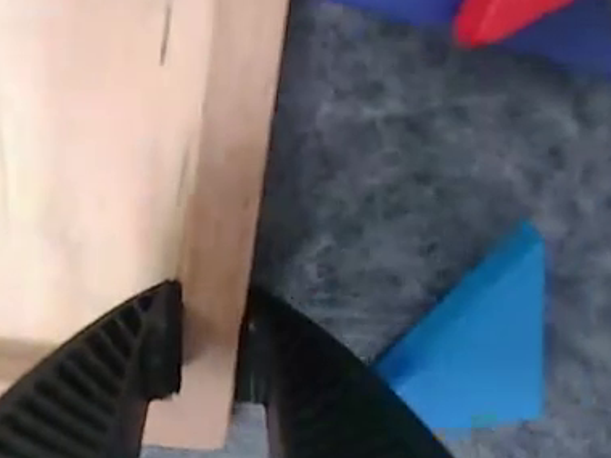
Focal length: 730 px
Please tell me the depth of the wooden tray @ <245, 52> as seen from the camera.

10.7 centimeters

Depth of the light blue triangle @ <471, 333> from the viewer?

12.3 centimeters

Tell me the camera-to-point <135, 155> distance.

12.2 centimeters

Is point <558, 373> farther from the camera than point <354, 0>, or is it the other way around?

Point <558, 373>

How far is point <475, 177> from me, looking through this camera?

11.9 centimeters

